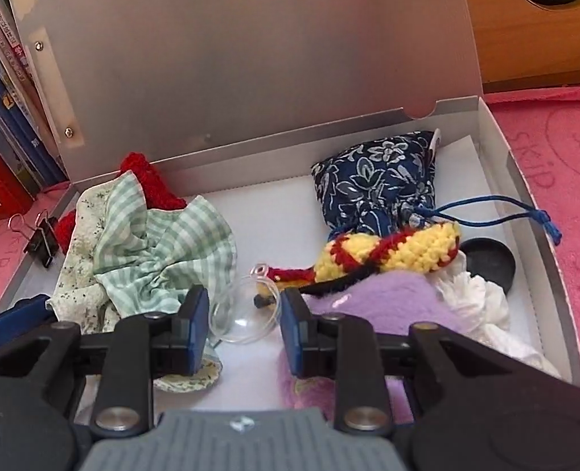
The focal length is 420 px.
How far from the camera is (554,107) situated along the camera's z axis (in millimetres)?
241

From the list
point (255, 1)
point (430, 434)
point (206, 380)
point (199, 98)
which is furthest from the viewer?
point (199, 98)

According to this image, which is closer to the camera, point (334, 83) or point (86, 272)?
point (86, 272)

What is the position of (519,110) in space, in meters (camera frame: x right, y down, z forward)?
(0.160, -0.081, 0.250)

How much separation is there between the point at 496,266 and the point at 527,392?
4.98 inches

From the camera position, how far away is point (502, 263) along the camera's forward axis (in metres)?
0.176

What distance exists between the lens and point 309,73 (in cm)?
24.5

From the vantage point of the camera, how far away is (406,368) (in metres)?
0.089

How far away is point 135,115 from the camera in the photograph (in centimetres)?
27.9

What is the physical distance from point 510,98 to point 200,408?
263 millimetres

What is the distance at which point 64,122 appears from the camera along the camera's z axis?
28.8 centimetres

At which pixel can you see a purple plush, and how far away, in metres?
[374,294], 0.152 metres

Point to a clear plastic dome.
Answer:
(243, 317)

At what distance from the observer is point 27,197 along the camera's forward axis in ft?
1.200

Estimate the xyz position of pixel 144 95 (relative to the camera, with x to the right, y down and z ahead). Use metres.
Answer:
(-0.100, -0.097, 0.271)

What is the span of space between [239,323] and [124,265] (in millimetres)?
63

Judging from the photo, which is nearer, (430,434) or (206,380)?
(430,434)

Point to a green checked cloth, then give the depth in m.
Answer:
(152, 260), 0.195 m

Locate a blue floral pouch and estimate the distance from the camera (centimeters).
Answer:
[379, 180], 20.5 centimeters

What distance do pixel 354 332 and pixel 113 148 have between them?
0.263m

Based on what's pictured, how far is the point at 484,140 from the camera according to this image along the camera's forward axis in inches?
8.46

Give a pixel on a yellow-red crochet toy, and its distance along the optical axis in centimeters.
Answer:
[391,254], 16.3 centimeters

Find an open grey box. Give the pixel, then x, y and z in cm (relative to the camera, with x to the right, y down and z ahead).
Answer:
(513, 179), at (10.5, -2.4, 17.8)
